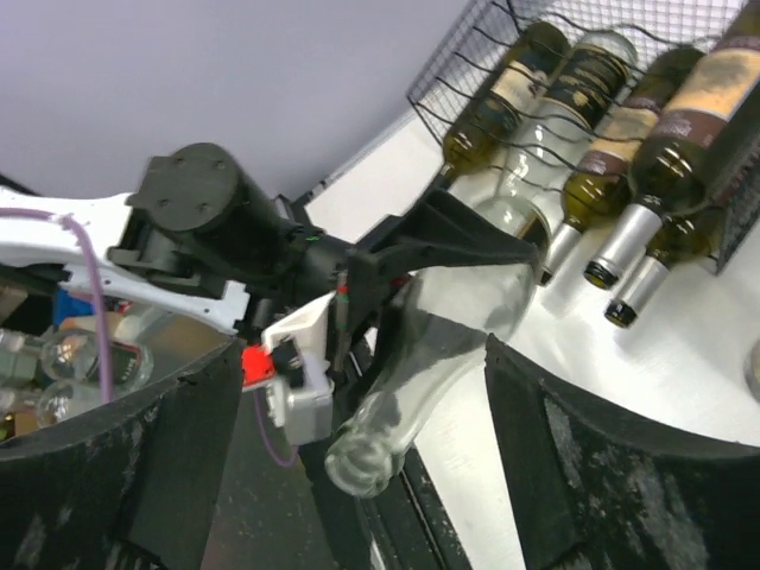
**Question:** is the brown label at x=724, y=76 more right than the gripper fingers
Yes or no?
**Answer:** yes

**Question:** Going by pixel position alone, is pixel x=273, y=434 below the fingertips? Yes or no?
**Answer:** Yes.

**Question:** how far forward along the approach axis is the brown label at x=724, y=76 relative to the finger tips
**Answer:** Something like 27.2cm.

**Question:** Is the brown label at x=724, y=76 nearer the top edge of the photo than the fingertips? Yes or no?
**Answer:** Yes.

